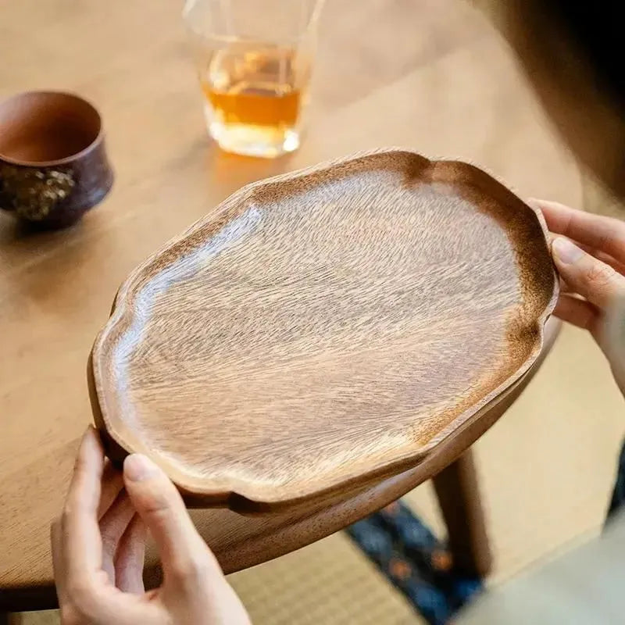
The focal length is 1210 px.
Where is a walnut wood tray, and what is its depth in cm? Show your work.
Location: (323, 330)
Endpoints: (101, 423), (542, 236)
Size in the image = √((542 - 101)² + (423 - 236)²) = 479 px
True size ≈ 26.5 cm
Depth = focal length × true size / size in the image = 1210 × 26.5 / 479 = 66.9 cm
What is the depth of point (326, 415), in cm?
63.7
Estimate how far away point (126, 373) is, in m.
0.634
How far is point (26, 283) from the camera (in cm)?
72.9
